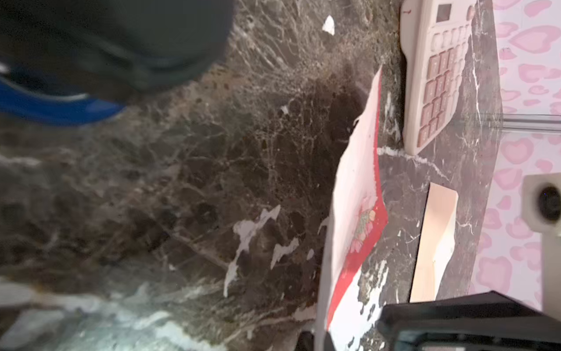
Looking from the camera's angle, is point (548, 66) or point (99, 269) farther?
point (548, 66)

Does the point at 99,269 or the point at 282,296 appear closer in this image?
the point at 99,269

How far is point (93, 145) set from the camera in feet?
0.287

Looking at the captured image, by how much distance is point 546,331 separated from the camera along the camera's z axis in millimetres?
120

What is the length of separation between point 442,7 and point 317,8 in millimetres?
111

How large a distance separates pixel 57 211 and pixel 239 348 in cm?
9.4

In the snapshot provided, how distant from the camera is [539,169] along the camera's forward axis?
68.0 centimetres

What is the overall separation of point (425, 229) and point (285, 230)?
0.239 m

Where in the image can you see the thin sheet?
(353, 198)

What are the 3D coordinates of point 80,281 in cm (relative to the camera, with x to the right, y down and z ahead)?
(-5.6, 2.8, 9.0)

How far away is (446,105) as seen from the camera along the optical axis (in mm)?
258

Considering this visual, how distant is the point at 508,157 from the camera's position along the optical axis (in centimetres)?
72.8

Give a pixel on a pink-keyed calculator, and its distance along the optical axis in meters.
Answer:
(444, 39), 0.209 meters

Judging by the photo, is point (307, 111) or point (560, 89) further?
point (560, 89)

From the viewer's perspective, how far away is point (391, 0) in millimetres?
193

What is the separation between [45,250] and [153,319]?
0.041m

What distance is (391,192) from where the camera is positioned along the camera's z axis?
240 mm

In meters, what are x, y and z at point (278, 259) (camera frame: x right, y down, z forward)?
(0.000, 0.040, 0.149)

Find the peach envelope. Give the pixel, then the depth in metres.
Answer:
[436, 235], 0.348 metres

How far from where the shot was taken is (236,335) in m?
0.136
